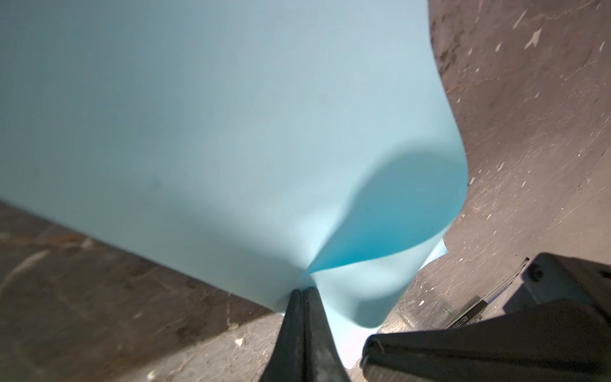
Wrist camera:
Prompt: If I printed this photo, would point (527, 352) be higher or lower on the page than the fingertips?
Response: Lower.

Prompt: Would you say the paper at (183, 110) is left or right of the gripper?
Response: Left.

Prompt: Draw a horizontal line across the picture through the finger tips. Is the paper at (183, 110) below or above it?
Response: Above.

